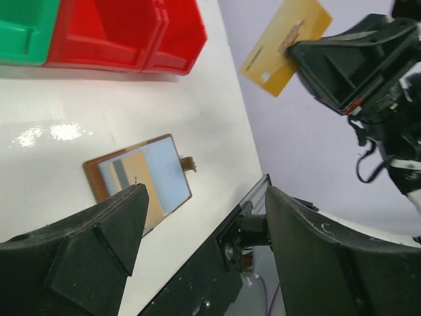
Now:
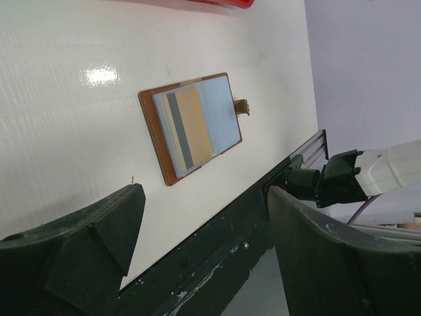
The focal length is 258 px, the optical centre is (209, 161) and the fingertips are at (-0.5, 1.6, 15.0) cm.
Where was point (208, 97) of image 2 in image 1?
[154, 159]
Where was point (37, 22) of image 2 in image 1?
out of view
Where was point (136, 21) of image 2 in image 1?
[80, 95]
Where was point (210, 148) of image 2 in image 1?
[161, 208]
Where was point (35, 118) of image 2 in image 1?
out of view
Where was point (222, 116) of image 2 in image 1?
[169, 175]
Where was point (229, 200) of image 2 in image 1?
[185, 258]
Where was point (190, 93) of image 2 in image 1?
[136, 158]
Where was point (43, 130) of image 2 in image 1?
out of view
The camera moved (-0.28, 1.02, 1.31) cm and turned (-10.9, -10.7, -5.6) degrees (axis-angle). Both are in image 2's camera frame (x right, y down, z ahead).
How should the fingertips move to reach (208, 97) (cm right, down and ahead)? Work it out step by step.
Match in image 1: (154, 159)
Lens distortion: small
Without the rotation = (154, 159) rotated by (10.9, 10.7, 5.6) degrees = (205, 107)
Disparity in y = 107 - 97 = 10 px
Pixels from centre = 107 - 161 = -54 px
Depth = (focal length × move down - pixels from centre × move ahead) / disparity = (258 × 1.02 - (-54) × 1.31) / 10 = (263.16 - (-70.74)) / 10 = 333.9 / 10 = 33.4 cm
Right of the camera = (x - centre x) × depth / focal length = (208 - 209) × 33.4 / 258 = -0.1 cm
Down from the camera = (y - centre y) × depth / focal length = (97 - 161) × 33.4 / 258 = -8.3 cm
From the fingertips = (right, down, depth) - fingertips = (-0.1, -8.3, 33.4) - (-0.5, 1.6, 15.0) = (0.4, -9.9, 18.4) cm
Between the fingers? no
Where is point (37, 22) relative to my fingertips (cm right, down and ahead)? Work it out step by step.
Match in image 1: out of view, so can't triangulate
Depth by eye ≈ 18.7 cm
Right of the camera ≈ -12.7 cm
Down from the camera ≈ -10.2 cm
From the fingertips = (right, down, depth) - fingertips = (-12.7, -10.2, 18.7) - (-0.5, 1.6, 15.0) = (-12.2, -11.8, 3.7) cm
Between the fingers? no
